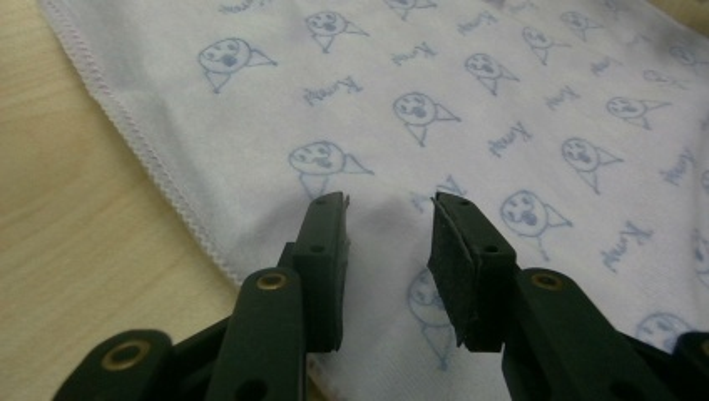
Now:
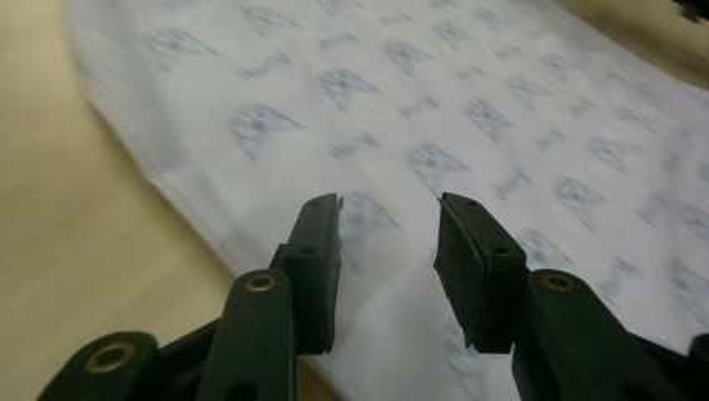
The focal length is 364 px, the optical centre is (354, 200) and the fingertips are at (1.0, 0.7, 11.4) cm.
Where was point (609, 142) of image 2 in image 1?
[631, 102]
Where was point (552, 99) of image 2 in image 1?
[568, 56]
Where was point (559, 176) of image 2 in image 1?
[567, 134]
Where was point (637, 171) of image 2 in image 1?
[666, 130]
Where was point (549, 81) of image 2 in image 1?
[566, 37]
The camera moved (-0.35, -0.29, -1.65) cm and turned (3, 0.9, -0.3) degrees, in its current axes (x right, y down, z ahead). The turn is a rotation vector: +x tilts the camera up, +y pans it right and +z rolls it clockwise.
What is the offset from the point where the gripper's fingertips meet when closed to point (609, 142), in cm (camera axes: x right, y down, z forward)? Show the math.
Match in image 1: (631, 102)
Lens distortion: small, but there's too little parallax to triangulate reliably
Depth by eye ~ 23.6 cm
Right of the camera ~ 16.7 cm
Down from the camera ~ -3.8 cm
From the fingertips = (right, down, depth) - fingertips = (16.7, -3.8, 23.6) - (1.0, 0.7, 11.4) = (15.7, -4.5, 12.2) cm
Between the fingers? no
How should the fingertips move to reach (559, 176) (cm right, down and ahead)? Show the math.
Match in image 1: (567, 134)
Lens distortion: too large to triangulate
Depth by eye ~ 20.2 cm
Right of the camera = (x - centre x) * depth / focal length = (559 - 354) * 20.2 / 364 = 11.4 cm
Down from the camera = (y - centre y) * depth / focal length = (176 - 200) * 20.2 / 364 = -1.3 cm
From the fingertips = (right, down, depth) - fingertips = (11.4, -1.3, 20.2) - (1.0, 0.7, 11.4) = (10.4, -2.0, 8.8) cm
Between the fingers? no
